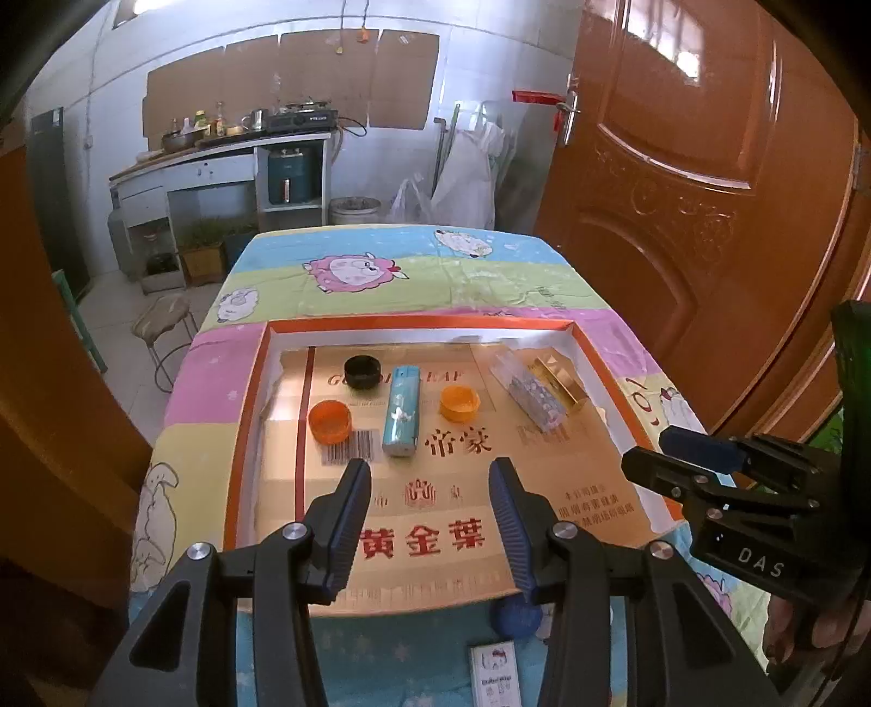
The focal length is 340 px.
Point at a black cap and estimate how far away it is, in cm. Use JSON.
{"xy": [362, 372], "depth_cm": 26.8}
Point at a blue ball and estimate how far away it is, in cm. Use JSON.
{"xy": [516, 617], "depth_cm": 14.8}
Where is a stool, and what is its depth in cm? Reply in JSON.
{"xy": [163, 321], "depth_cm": 84.6}
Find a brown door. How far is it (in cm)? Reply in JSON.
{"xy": [697, 217], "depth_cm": 43.6}
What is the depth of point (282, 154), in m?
1.200
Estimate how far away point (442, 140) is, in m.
1.573
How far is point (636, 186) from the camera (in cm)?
56.7
